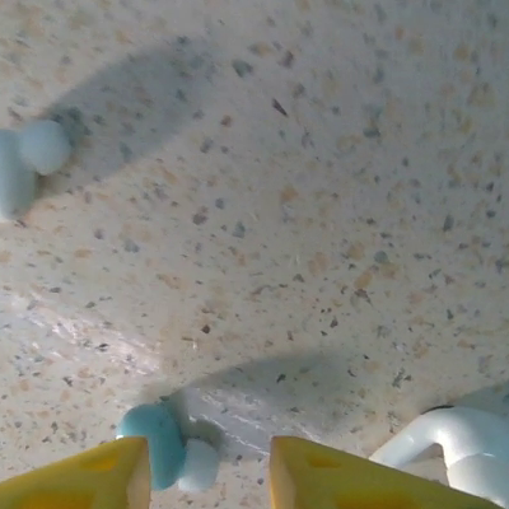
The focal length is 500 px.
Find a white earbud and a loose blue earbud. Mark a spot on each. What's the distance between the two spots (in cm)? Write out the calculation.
White earbud: at (461, 448), depth ≈ 10.6 cm
Loose blue earbud: at (162, 444), depth ≈ 11.9 cm
Difference in the image plane ≈ 6.5 cm
Depth difference = 11.9 - 10.6 = 1.3 cm
Straight-line distance = √(difference in the image plane² + depth difference²) = √(6.5² + 1.3²) = 6.6 cm
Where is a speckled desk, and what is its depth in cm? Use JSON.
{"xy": [327, 158], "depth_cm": 11.1}
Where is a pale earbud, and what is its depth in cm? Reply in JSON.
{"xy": [3, 171], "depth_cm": 11.1}
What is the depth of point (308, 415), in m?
0.124
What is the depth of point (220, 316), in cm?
12.2
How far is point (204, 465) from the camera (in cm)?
12.3
